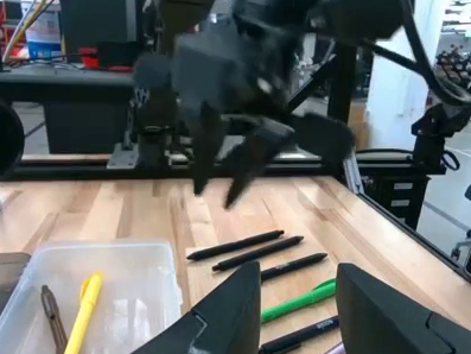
Panning which way, left or right, would be sensible if you want the green pen at (x=323, y=291) centred in the shot? Right.
Is the strip of image to the left of the green pen at (x=323, y=291) narrower than the strip to its right? No.
After turning the picture upside down, would the black pen at (x=282, y=345) end up nearer the top edge than the yellow pen at (x=93, y=283)? Yes.
If the picture were gradually cropped from its left side, which of the black pen at (x=282, y=345) or the brown pen at (x=45, y=295) would survive longer? The black pen.
From which side of the photo should a sideways-moving cover start so that the brown pen at (x=45, y=295) stays visible longer than the black pen at (x=282, y=345), left or right? Right.
